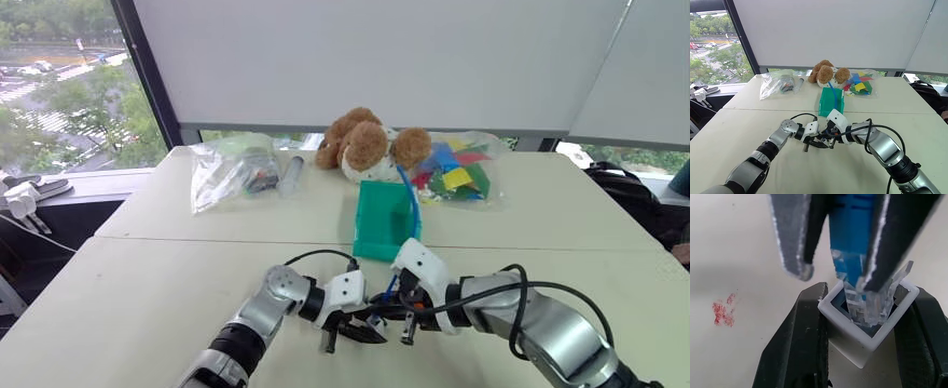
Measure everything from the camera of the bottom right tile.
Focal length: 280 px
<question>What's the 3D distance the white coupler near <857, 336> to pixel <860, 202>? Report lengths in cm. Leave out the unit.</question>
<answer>3.8</answer>
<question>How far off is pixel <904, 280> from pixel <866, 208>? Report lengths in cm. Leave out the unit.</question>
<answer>4.0</answer>
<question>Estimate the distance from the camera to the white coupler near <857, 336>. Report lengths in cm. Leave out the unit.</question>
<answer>7.2</answer>
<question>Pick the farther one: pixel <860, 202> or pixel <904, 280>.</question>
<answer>pixel <904, 280></answer>
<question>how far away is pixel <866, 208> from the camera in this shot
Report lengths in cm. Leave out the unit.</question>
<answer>4.6</answer>
